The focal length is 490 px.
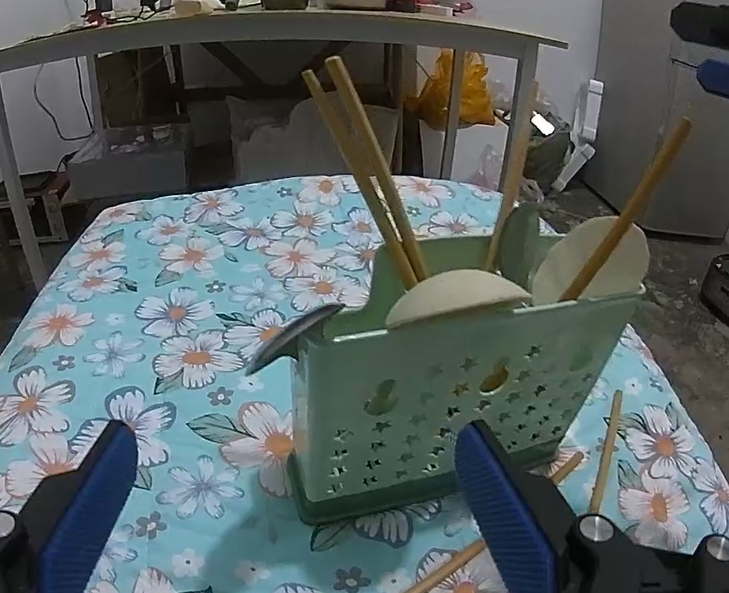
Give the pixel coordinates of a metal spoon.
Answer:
(291, 332)

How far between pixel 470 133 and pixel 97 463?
1711mm

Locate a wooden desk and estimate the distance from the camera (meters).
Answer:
[259,37], 0.744 meters

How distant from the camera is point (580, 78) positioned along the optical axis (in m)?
2.006

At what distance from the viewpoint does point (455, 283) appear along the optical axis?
0.578 feet

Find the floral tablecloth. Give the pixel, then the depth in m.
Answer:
(165,344), 0.358 m

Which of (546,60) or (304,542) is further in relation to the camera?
(546,60)

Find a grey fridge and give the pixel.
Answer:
[681, 52]

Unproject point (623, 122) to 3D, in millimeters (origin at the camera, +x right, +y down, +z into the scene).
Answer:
(1145, -742, 1789)

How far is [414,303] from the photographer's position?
17.6cm

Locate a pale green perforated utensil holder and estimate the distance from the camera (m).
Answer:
(456,383), 0.216 m

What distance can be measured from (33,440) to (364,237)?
0.372 meters

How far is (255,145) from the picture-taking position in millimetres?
1172

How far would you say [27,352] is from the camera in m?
0.323

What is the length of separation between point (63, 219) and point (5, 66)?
754 millimetres

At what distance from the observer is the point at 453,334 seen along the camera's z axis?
0.632ft

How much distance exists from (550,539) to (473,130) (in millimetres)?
1725

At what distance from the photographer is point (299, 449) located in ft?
0.818

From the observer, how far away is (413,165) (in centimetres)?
171.0

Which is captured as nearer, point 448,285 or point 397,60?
point 448,285

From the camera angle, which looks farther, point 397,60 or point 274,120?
point 397,60

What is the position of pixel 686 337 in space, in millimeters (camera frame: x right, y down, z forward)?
(1014, 118, 1262)
